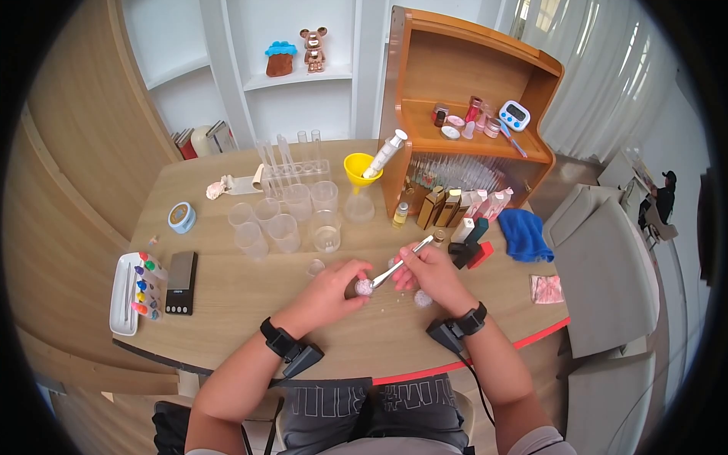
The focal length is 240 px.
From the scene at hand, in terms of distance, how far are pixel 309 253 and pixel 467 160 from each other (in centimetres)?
43.9

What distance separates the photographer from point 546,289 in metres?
0.409

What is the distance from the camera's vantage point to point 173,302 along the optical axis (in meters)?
0.336

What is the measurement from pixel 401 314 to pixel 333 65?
4.139 feet

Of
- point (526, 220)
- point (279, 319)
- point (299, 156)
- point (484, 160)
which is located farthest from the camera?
point (484, 160)

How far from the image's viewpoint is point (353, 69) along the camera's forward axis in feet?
3.424

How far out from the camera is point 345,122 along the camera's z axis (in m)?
1.365

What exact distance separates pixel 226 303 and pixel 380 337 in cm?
28.9

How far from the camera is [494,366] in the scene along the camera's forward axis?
0.291 meters

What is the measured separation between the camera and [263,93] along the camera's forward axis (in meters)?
1.179

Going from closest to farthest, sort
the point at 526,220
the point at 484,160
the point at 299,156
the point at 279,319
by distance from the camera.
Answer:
the point at 279,319 → the point at 299,156 → the point at 526,220 → the point at 484,160

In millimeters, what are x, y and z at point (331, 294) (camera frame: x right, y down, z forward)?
(-47, 97, 329)

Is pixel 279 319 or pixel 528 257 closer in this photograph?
pixel 279 319

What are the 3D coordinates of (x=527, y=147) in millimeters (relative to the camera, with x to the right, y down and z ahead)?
(356, -173, 397)

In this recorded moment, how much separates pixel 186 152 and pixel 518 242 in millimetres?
1783

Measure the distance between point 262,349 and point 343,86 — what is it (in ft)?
4.338

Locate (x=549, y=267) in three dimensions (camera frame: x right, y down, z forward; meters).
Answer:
(0.467, 0.101, 0.447)

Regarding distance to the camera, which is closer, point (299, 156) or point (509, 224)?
point (299, 156)

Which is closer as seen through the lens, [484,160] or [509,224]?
[509,224]

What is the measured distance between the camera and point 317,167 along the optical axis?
1.470 ft

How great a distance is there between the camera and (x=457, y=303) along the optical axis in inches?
12.70

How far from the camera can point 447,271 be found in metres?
0.332

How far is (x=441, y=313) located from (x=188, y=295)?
49.0 centimetres
